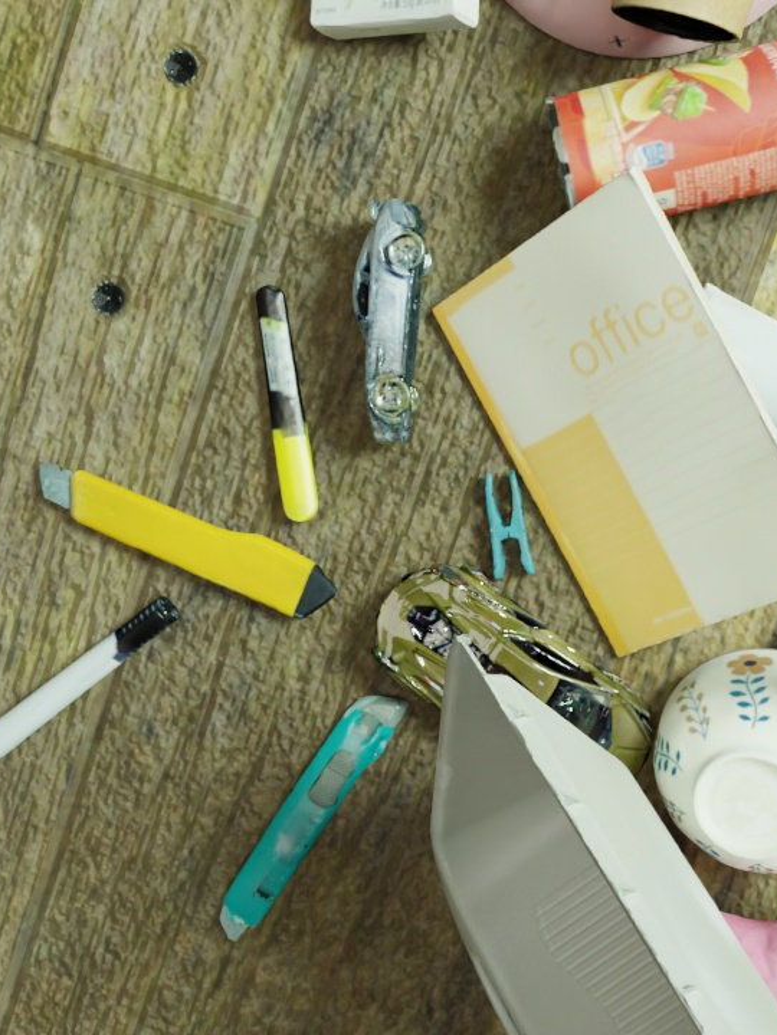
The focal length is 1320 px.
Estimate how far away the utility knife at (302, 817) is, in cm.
69.7
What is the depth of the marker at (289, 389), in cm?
68.4
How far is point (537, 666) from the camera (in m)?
0.65
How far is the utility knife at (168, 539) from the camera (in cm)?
69.0
